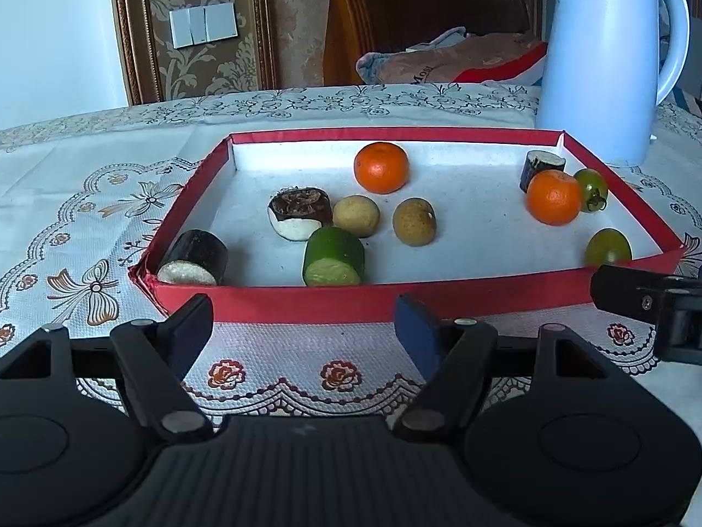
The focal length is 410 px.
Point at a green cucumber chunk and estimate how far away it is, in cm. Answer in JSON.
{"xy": [333, 257], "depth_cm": 20.3}
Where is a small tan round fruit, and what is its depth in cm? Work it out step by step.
Pixel: (356, 215)
Opposite edges: (336, 204), (378, 225)
Apparent size = √((378 − 336)² + (225 − 204)²) = 47 px
True size ≈ 3.1 cm
Distance from the camera = focal length × true size ÷ apparent size = 410 × 3.1 ÷ 47 = 27.0 cm
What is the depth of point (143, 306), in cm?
21.9
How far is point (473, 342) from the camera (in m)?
0.088
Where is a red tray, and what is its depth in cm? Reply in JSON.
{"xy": [363, 300], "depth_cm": 18.8}
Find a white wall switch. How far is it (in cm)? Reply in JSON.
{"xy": [199, 24], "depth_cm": 88.7}
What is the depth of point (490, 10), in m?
1.781
